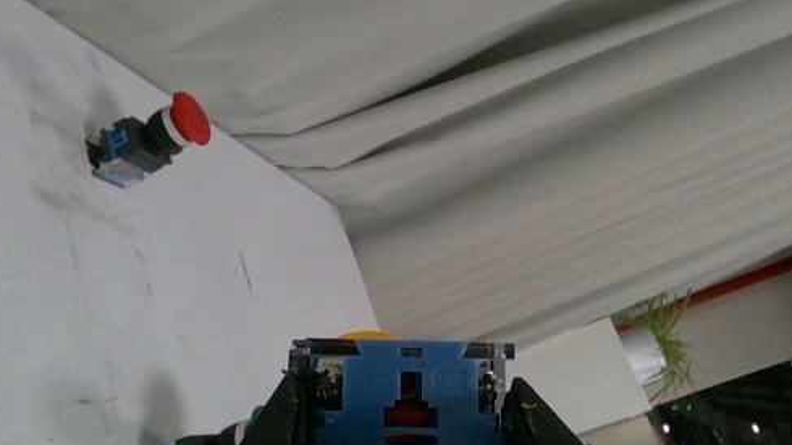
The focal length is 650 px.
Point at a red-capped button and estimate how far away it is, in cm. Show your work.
Position in the image: (188, 117)
Opposite edges: (174, 96), (205, 143)
Size in the image = √((205 - 174)² + (143 - 96)²) = 56 px
True size ≈ 3.6 cm
Distance = focal length · true size / size in the image = 650 · 3.6 / 56 = 41.8 cm
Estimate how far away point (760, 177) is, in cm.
113.9
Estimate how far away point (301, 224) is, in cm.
78.7
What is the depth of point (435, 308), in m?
1.28
